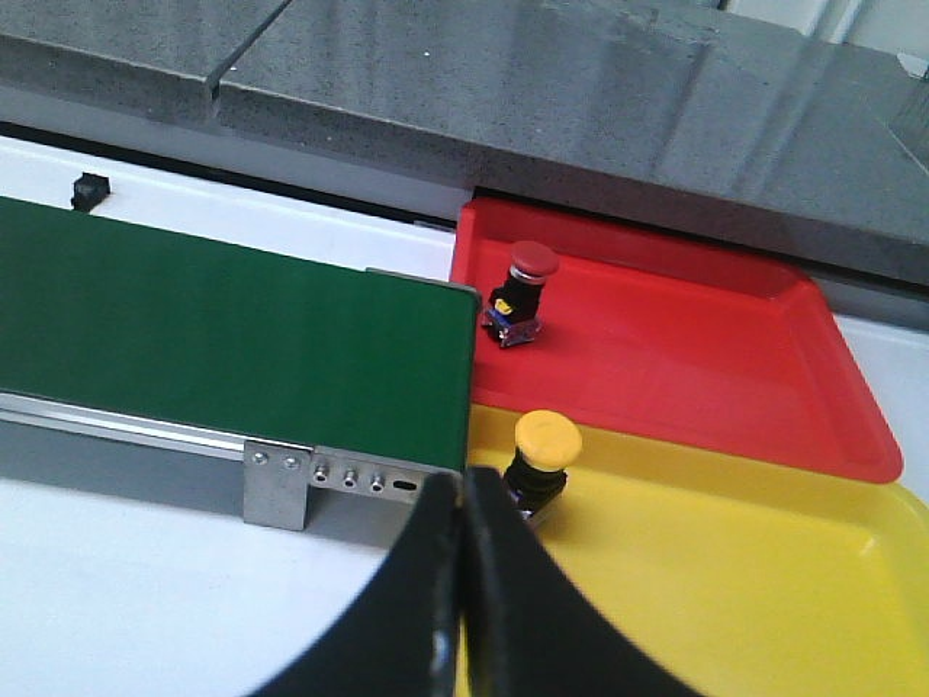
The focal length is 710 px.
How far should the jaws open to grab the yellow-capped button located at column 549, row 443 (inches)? 1.4 inches
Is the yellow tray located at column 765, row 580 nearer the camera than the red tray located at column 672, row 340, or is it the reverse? The yellow tray
